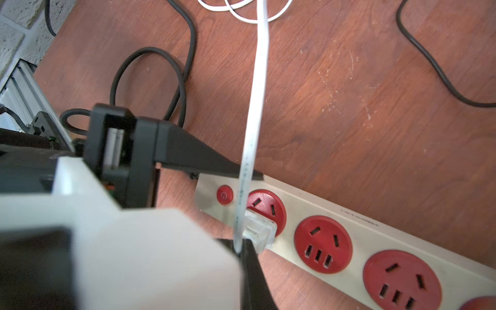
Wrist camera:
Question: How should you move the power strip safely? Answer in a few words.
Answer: Hold its body, don't tug cords

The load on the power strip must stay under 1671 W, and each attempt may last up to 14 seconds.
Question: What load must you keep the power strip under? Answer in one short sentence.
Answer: The load must stay under 1671 W.

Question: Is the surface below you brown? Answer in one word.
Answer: Yes

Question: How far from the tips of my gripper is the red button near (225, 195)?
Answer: about 5.7 cm

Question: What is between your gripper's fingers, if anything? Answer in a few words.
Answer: A white plug in a socket

